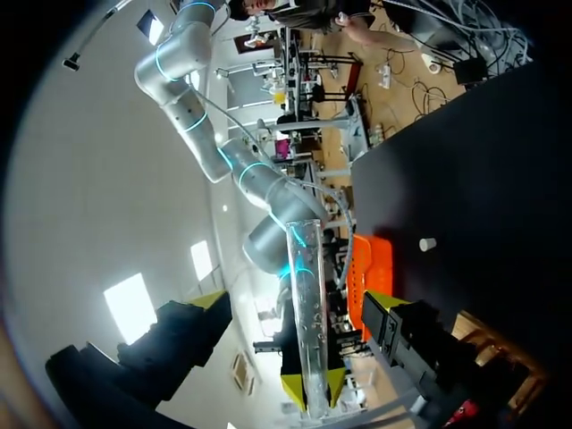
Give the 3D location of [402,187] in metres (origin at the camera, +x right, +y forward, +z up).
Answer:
(0.225, 0.350, 0.077)

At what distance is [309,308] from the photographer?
10.6 centimetres

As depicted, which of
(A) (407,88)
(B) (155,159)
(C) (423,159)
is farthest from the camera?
(B) (155,159)

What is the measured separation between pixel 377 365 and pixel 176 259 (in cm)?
338.5

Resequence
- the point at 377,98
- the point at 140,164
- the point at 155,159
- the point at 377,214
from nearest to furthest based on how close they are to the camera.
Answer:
the point at 377,214 < the point at 377,98 < the point at 140,164 < the point at 155,159

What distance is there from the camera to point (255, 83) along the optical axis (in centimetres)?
468.2

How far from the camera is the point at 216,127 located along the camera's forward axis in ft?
13.371

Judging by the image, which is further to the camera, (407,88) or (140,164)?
(140,164)

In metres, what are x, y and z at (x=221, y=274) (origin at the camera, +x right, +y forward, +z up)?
(-1.581, 3.725, -1.082)

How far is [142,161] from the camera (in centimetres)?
163.8

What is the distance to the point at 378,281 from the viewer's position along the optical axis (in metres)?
0.416

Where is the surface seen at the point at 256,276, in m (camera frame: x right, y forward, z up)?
(-1.140, 5.387, -1.556)

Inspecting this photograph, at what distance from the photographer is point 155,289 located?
5.430 feet

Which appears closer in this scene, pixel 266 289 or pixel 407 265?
pixel 407 265

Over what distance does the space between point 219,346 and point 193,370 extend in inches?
40.10

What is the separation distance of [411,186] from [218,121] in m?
5.227

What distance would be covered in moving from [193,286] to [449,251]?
3094mm

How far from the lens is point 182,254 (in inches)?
96.09

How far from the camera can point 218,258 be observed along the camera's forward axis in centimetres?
371.2

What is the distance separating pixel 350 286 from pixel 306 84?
4589 millimetres

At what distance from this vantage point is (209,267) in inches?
126.88

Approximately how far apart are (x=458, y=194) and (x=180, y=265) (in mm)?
2916

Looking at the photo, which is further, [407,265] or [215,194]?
[215,194]
